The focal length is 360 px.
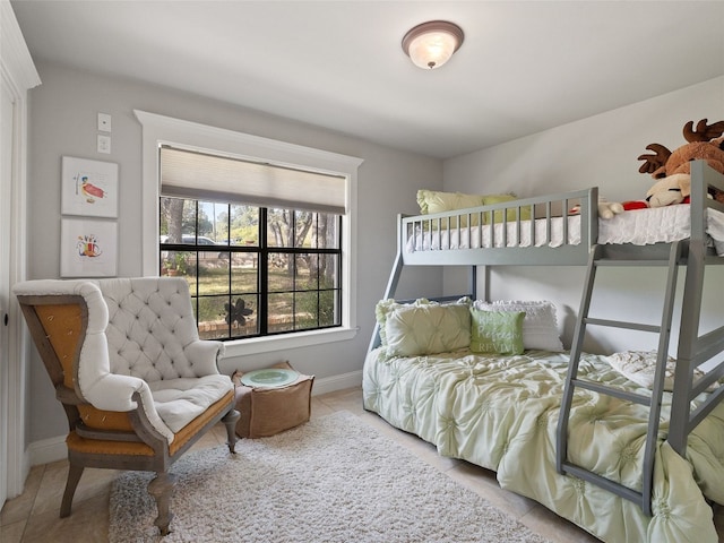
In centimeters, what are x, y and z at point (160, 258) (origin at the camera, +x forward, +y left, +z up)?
(263, 147, 9)

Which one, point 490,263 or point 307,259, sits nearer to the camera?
point 490,263

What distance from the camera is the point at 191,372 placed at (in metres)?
2.23

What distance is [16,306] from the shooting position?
1.87 metres

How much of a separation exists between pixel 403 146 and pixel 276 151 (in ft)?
4.44

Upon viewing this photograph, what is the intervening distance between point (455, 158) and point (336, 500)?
3482 millimetres

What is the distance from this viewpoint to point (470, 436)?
2.04m

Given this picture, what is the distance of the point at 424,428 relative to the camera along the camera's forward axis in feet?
7.66

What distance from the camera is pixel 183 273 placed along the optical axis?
2777mm

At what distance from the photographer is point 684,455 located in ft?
4.70

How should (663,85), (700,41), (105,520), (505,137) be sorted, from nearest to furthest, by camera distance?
(105,520) < (700,41) < (663,85) < (505,137)

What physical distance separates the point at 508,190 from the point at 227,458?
3.24 m

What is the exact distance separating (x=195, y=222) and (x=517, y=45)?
96.9 inches

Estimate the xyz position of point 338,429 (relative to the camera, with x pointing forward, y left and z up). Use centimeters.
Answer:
(257, 17, -113)

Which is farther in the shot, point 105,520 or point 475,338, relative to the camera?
point 475,338

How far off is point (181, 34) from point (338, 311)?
243cm

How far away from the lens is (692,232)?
1.53 meters

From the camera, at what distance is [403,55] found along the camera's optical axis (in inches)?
82.7

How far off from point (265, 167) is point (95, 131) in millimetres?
1120

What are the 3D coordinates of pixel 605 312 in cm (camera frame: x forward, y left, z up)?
(287, -193, -33)

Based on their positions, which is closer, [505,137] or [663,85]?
[663,85]

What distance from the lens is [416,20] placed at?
1.79 m

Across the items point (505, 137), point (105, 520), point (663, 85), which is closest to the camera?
point (105, 520)
